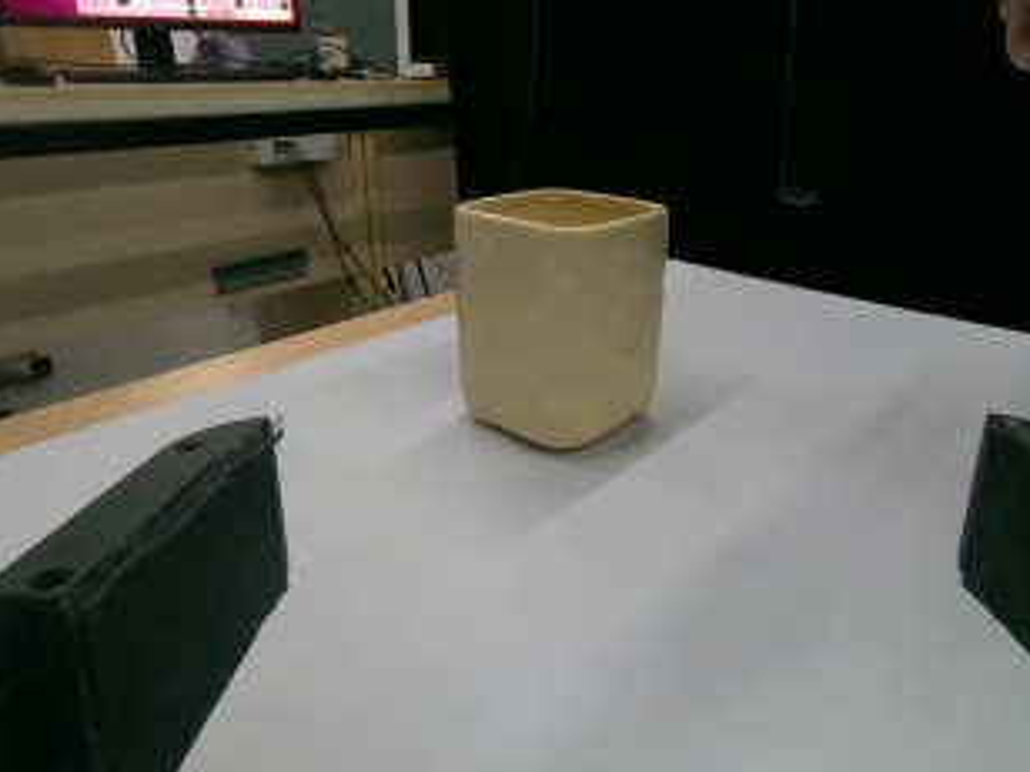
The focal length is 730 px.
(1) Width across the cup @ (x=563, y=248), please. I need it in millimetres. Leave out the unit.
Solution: 99
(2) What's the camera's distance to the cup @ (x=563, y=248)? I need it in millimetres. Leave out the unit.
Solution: 305
